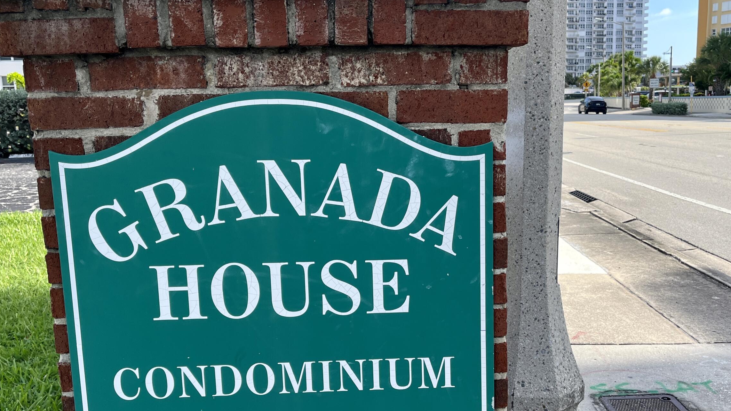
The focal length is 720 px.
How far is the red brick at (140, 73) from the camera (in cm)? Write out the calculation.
Edge pixels: (89, 73), (204, 70)
Physical span ≈ 21.1 cm
Span in pixels = √((204 − 89)² + (73 − 70)²) = 115 px
Distance = focal length × physical span / span in pixels = 720 × 21.1 / 115 = 132.1 cm
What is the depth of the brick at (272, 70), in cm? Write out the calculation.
Edge pixels: (215, 71), (329, 69)
Physical span ≈ 21.1 cm
Span in pixels = √((329 − 215)² + (71 − 69)²) = 114 px
Distance = focal length × physical span / span in pixels = 720 × 21.1 / 114 = 133.3 cm
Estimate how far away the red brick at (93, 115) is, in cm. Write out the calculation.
Edge pixels: (29, 115), (143, 109)
Physical span ≈ 20.9 cm
Span in pixels = √((143 − 29)² + (115 − 109)²) = 114 px
Distance = focal length × physical span / span in pixels = 720 × 20.9 / 114 = 132.0 cm
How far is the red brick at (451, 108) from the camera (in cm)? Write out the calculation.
Edge pixels: (396, 106), (507, 105)
Physical span ≈ 20.8 cm
Span in pixels = √((507 − 396)² + (106 − 105)²) = 111 px
Distance = focal length × physical span / span in pixels = 720 × 20.8 / 111 = 134.9 cm
